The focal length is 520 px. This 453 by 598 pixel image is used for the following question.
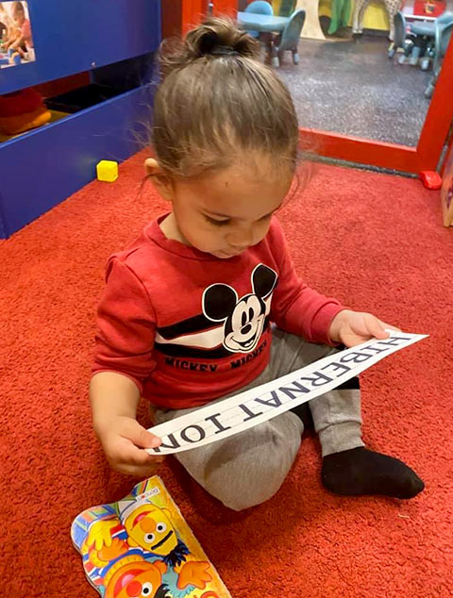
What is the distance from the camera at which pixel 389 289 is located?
1.12 meters

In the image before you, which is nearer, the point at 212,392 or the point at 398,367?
the point at 212,392

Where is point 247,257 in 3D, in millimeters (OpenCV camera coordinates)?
(26, -52, 649)

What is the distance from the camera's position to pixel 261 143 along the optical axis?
19.6 inches

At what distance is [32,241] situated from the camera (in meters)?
1.18

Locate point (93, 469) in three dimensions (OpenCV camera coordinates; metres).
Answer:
(-0.18, 0.24, 0.72)

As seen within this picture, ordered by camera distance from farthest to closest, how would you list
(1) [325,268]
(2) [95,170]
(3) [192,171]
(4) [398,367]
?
(2) [95,170], (1) [325,268], (4) [398,367], (3) [192,171]

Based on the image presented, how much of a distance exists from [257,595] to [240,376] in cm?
25

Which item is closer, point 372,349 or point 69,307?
point 372,349

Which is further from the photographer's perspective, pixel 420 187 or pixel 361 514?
pixel 420 187

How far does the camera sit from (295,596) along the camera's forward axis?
0.60 m

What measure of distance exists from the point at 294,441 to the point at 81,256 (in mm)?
687

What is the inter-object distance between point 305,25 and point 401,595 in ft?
5.63

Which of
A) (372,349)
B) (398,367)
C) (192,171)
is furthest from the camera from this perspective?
(398,367)

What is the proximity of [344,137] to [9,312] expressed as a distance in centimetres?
122

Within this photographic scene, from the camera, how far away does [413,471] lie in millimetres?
742

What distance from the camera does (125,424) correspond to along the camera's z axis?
532 mm

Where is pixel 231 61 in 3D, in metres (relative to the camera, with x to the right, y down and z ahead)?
(0.01, -0.24, 0.52)

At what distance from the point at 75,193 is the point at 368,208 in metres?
0.80

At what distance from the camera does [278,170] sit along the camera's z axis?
1.68 feet

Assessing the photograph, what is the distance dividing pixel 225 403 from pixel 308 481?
26cm

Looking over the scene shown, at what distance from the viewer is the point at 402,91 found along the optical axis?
2.01 meters

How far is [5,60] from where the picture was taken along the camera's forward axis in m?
1.07
